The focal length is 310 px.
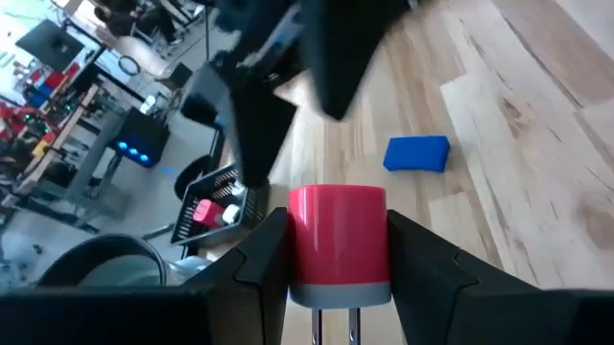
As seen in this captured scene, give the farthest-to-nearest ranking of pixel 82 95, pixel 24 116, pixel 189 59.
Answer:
pixel 189 59
pixel 82 95
pixel 24 116

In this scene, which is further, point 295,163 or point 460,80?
point 295,163

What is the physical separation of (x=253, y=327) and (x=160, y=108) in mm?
4306

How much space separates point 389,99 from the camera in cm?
40.5

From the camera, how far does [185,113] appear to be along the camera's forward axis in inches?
8.00

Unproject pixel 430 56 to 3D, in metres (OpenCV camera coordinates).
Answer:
(0.156, -0.153, 0.398)

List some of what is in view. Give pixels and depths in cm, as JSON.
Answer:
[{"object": "pink plug", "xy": [338, 235], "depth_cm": 8.4}]

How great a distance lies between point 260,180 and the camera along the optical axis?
5.40 inches

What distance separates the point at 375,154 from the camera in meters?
0.373

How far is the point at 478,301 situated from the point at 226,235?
401mm

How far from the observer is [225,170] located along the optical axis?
18.59 inches

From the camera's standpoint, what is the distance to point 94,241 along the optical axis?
11.18 inches

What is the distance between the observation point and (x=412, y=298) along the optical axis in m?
0.079

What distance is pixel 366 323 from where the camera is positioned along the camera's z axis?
0.914 feet

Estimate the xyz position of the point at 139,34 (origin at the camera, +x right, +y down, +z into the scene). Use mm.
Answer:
(-2328, -1942, 4236)

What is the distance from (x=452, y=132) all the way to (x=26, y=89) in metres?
4.199

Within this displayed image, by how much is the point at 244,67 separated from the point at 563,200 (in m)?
0.249

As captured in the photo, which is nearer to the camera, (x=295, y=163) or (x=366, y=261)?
(x=366, y=261)
